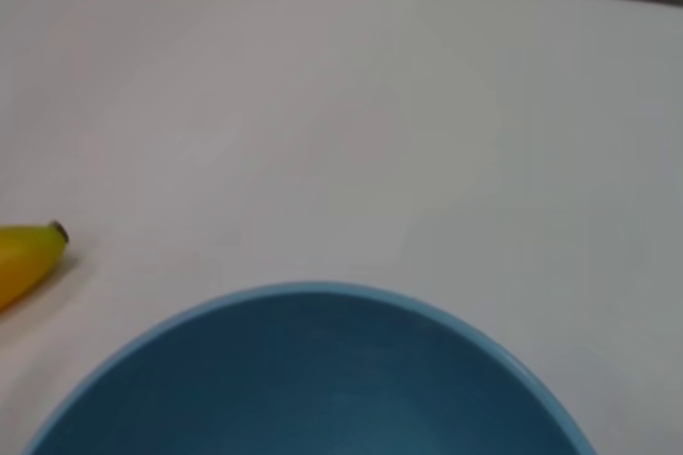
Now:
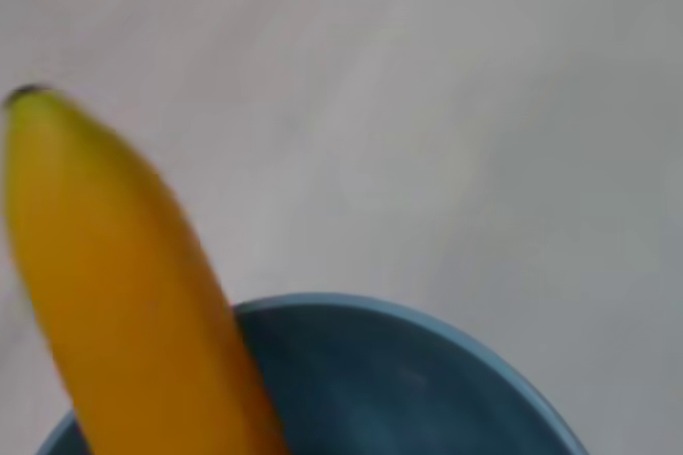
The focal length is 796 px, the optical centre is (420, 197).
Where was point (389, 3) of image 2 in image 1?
[333, 45]
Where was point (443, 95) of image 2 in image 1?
[369, 124]
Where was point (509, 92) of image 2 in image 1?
[428, 127]
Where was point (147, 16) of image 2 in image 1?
[110, 37]
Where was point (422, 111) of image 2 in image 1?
[349, 136]
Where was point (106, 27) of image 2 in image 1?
[70, 43]
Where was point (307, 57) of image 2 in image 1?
[252, 83]
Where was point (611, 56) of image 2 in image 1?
[519, 105]
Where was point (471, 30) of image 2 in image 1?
[402, 74]
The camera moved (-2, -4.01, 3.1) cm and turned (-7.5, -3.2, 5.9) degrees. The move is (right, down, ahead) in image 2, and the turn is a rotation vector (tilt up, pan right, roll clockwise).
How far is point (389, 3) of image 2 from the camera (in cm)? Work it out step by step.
Match in image 1: (333, 45)
Lens distortion: small
Without the rotation = (333, 45) rotated by (7.5, 3.2, -5.9) degrees = (355, -57)
Parallax in y = -57 - 3 = -60 px
Pixels from centre = -57 - 197 = -254 px
Depth = (focal length · move down - pixels from centre · move ahead) / parallax = (796 · (-4.01) - (-254) · 3.1) / (-60) = (-3191.96 - (-787.4)) / (-60) = -2404.56 / (-60) = 40.1 cm
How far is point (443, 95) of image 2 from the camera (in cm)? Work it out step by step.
Match in image 1: (369, 124)
Lens distortion: small
Without the rotation = (369, 124) rotated by (7.5, 3.2, -5.9) degrees = (400, 21)
Parallax in y = 21 - 95 = -74 px
Pixels from centre = 21 - 197 = -176 px
Depth = (focal length · move down - pixels from centre · move ahead) / parallax = (796 · (-4.01) - (-176) · 3.1) / (-74) = (-3191.96 - (-545.6)) / (-74) = -2646.36 / (-74) = 35.8 cm
